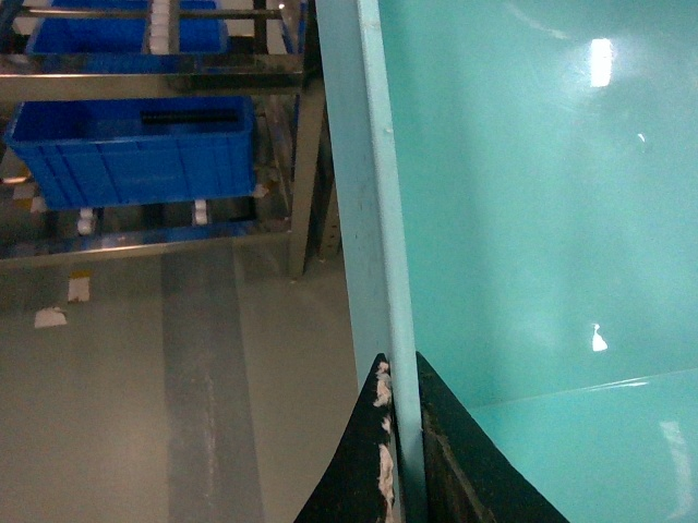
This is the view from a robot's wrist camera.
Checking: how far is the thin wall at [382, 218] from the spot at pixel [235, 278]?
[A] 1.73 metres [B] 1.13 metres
B
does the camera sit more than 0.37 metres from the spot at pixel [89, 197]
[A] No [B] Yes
B
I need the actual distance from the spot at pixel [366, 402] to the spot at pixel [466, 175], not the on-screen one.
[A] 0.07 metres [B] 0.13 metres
B
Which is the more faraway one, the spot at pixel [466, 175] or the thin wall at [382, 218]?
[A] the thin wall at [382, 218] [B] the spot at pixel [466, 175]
B
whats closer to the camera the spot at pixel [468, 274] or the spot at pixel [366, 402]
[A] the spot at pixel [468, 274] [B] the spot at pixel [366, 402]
B
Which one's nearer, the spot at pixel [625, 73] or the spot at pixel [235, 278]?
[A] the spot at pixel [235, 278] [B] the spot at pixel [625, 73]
B
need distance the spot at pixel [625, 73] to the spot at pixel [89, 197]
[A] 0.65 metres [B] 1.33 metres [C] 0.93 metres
C
